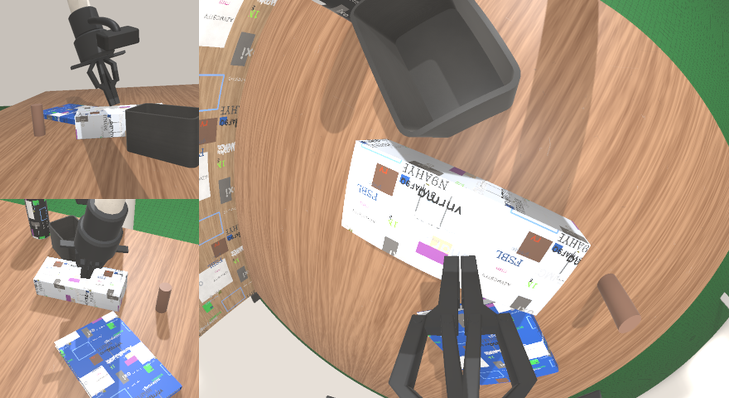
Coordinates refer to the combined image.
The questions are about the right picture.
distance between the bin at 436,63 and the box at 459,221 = 5.2 in
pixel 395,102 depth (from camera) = 4.1 in
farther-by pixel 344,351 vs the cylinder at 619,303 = 8.2 in
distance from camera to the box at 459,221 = 5.4 in
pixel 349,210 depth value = 6.0 in
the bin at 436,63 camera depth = 5.9 in
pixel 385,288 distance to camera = 9.2 in
